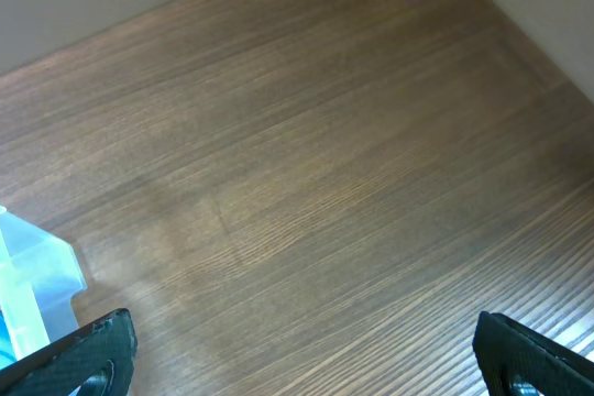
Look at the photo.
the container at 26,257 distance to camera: 298mm
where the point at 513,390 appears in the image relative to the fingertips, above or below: below
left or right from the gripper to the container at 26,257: left
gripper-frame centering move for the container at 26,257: left: 243mm; down: 100mm
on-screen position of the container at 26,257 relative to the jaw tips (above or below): above
